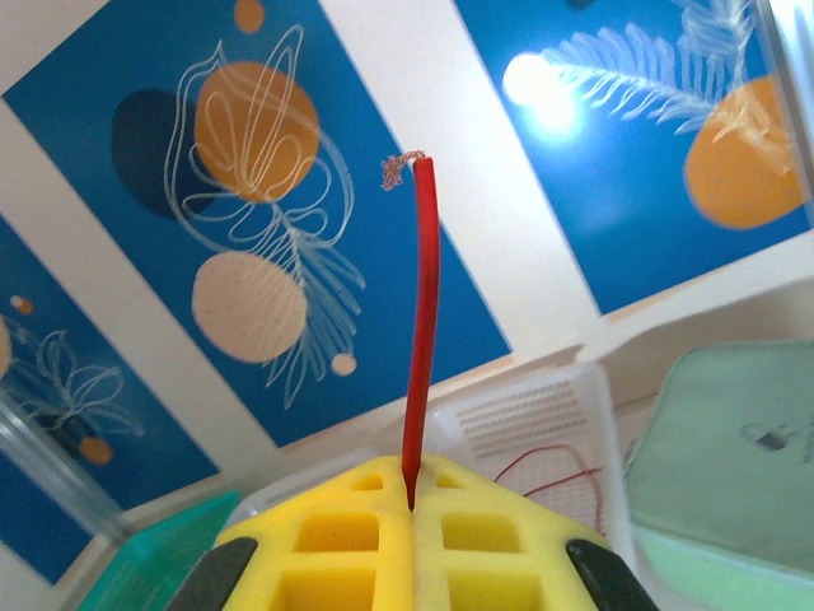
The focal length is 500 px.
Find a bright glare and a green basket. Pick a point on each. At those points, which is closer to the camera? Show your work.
Bright glare: pixel (532, 85), depth ≈ 54.6 cm
Green basket: pixel (157, 559), depth ≈ 86.8 cm
Compare the depths: 54.6 < 86.8
Answer: bright glare
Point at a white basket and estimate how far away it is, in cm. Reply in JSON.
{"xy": [561, 406], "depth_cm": 64.5}
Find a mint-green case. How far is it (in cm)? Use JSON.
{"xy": [719, 477], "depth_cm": 42.1}
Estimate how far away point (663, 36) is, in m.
0.510
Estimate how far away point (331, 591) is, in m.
0.060
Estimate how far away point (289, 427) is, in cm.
79.5
